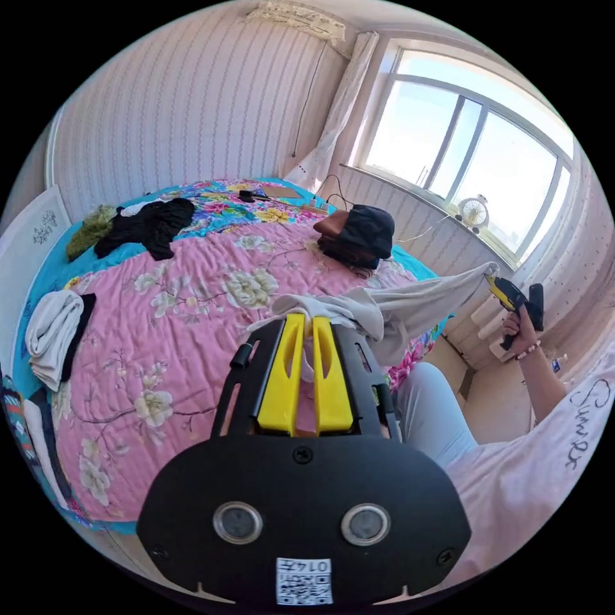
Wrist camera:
[request] Please determine how far apart the spot at <186, 391> and the spot at <355, 236> are.
A) 800 mm
B) 433 mm
C) 1475 mm
[reply] A
[request] Give the depth of the spot at <296, 181> relative to the camera.
A) 1730 mm
B) 1187 mm
C) 815 mm
D) 559 mm
[reply] A
[request] Can you tell me whether the spot at <372, 175> or the spot at <255, 200> is closer to the camera?
A) the spot at <255, 200>
B) the spot at <372, 175>
[reply] A
[request] So is the spot at <186, 391> further from the camera than 200 mm, would you say?
A) Yes
B) No
[reply] A
